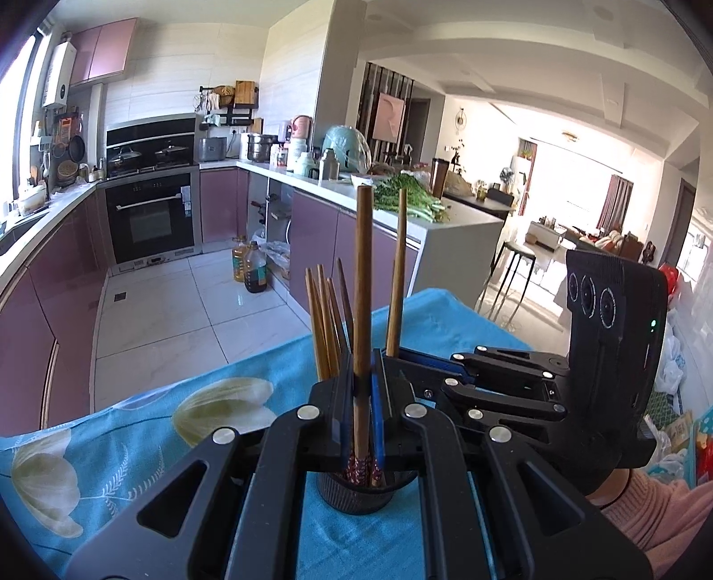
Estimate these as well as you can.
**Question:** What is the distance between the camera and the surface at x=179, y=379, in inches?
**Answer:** Approx. 41.9 in.

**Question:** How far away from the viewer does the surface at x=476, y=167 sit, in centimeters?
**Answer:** Approx. 465.2 cm.

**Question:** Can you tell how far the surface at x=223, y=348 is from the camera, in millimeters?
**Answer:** Approx. 1307 mm.

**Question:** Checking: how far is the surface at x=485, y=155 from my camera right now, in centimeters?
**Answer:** Approx. 465.2 cm.

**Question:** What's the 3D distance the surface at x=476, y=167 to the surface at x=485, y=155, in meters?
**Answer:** Approx. 0.421 m.

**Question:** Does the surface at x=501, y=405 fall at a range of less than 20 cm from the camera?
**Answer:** Yes.

